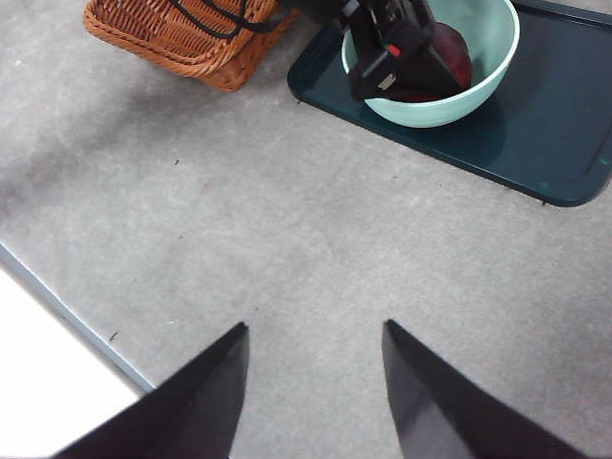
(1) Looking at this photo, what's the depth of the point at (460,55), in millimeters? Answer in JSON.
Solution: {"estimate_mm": 310}
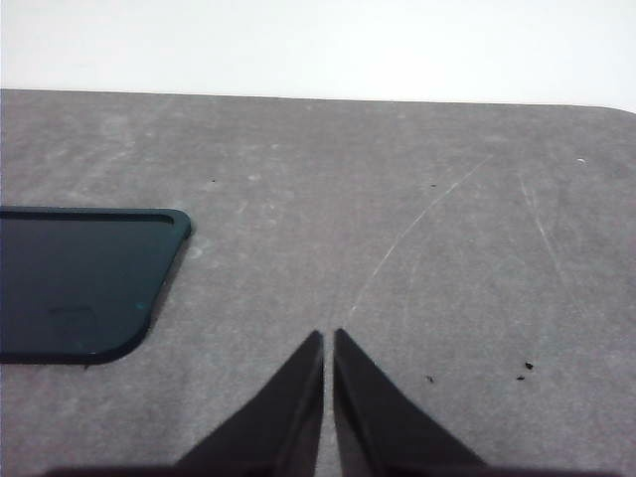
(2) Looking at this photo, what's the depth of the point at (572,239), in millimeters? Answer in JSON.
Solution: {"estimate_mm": 385}
